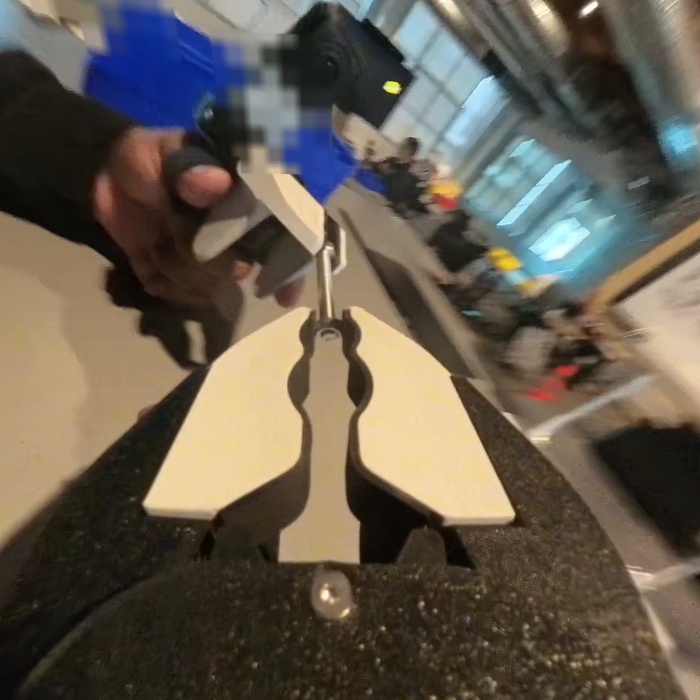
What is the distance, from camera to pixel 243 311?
29.2 centimetres

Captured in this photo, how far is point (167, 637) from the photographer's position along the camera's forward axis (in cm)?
4.5

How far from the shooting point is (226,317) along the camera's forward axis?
274mm

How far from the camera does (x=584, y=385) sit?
17.050 feet

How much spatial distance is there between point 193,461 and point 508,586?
2.17 inches

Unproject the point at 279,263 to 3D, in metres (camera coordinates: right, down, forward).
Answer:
(-0.039, -0.048, 0.197)

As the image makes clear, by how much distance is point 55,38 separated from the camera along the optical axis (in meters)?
0.43

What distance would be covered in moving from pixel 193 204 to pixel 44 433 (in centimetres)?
12.1

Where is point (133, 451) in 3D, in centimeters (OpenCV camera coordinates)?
(-4.2, 1.9, 7.1)

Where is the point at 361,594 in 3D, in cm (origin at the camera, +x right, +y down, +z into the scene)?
(0.1, 3.2, 5.0)

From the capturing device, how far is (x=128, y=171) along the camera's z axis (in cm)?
19.3

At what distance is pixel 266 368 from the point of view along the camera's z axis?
0.09m

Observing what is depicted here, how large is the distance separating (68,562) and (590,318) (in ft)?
1.57

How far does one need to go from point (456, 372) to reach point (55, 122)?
0.43m

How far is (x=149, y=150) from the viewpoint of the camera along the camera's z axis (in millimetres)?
187

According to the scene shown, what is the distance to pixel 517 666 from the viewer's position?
46 mm

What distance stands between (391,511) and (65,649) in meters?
0.05

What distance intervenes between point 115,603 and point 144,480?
22 millimetres
